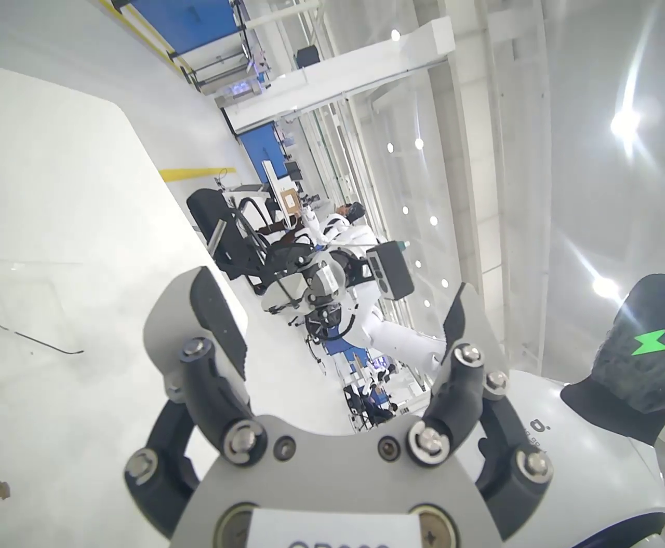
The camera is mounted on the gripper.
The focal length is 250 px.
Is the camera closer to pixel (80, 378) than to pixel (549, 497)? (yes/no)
Yes
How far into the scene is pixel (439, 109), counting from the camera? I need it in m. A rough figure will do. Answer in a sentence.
Pixel (439, 109) is at a depth of 3.9 meters.
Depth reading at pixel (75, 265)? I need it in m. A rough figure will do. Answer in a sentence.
The z-distance from the camera to pixel (75, 265) is 0.3 meters.
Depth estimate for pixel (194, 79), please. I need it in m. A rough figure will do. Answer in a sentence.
Pixel (194, 79) appears at a camera distance of 3.8 meters.
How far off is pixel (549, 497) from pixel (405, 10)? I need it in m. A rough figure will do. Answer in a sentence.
Going straight from pixel (405, 10) to pixel (549, 497) covers 5.0 meters.
